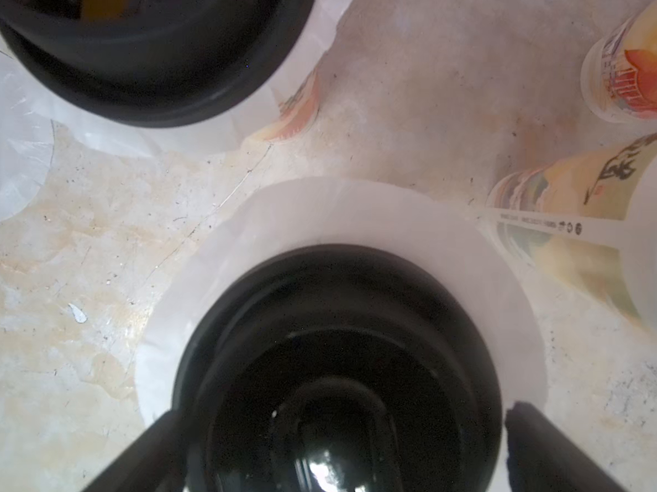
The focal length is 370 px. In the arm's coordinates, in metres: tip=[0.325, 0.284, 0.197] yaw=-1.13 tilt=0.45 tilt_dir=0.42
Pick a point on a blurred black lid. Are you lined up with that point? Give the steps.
Blurred black lid: at (338, 391)
Going straight down, the gripper lands at: (346, 440)
Gap right in the picture ~ -0.003 m
Gap up in the picture ~ 0.016 m
Picture right, in the arm's axes = (cos(yaw), sin(yaw)) = (cos(-1.13), sin(-1.13)) = (0.427, -0.904)
Picture up, in the arm's axes = (-sin(yaw), cos(yaw)) = (0.904, 0.427)
Move = gap right * picture right + gap up * picture up = -0.003 * (0.427, -0.904) + 0.016 * (0.904, 0.427) = (0.013, 0.010) m
New position = tip + move = (0.325, 0.284) + (0.013, 0.010) = (0.338, 0.294) m
Distance to move = sqrt(0.013**2 + 0.010**2) = 0.016 m
Lined up (within 0.02 m)? 0.016 < 0.02, so yes
